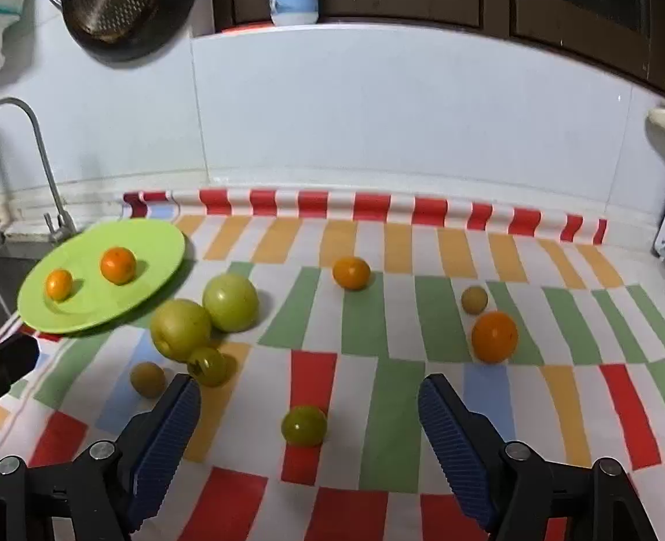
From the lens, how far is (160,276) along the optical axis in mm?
332

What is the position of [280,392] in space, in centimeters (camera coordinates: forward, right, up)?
(24.4, -3.7, -8.8)

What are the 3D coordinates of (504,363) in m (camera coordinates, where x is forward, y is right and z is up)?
(0.263, 0.142, -0.075)

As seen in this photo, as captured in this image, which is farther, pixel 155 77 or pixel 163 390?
pixel 155 77

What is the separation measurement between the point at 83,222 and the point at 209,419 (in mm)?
460

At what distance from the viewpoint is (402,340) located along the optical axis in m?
0.288

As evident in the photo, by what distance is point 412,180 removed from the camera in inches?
17.22

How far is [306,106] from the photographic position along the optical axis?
0.401 metres

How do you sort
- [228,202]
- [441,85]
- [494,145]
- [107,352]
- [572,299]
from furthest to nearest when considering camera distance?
[228,202], [494,145], [441,85], [572,299], [107,352]

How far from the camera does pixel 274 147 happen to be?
1.428 feet

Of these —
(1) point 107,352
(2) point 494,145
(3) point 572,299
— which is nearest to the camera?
(1) point 107,352

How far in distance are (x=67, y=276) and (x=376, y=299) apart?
0.327 m

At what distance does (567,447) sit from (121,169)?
63.4 centimetres

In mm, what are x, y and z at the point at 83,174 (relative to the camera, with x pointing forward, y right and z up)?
(477, -413, 166)

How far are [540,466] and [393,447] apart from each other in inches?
6.23

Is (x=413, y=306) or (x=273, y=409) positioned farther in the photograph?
(x=413, y=306)

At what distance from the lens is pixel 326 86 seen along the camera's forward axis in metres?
0.383

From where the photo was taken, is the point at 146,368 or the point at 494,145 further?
the point at 494,145

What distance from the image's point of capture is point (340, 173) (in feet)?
1.463

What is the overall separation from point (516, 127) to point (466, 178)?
0.098 metres

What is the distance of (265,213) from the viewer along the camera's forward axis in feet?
1.524

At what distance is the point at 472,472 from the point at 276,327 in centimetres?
24.1

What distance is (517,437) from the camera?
0.206 meters
